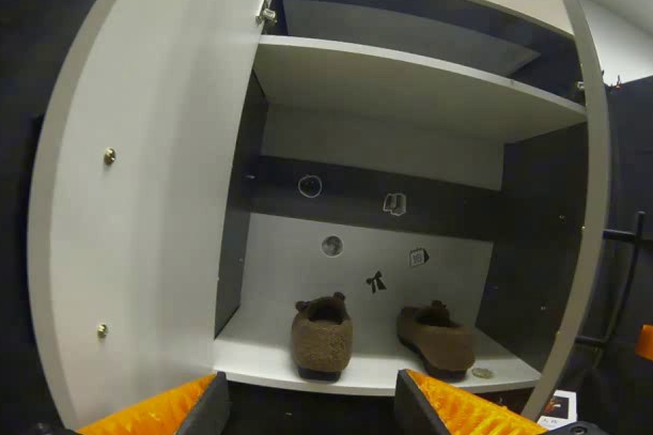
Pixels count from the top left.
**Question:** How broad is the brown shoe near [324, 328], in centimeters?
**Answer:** The true width of the brown shoe near [324, 328] is 7.4 cm.

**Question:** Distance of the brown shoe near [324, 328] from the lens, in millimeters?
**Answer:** The camera sees the brown shoe near [324, 328] at a depth of 392 mm.

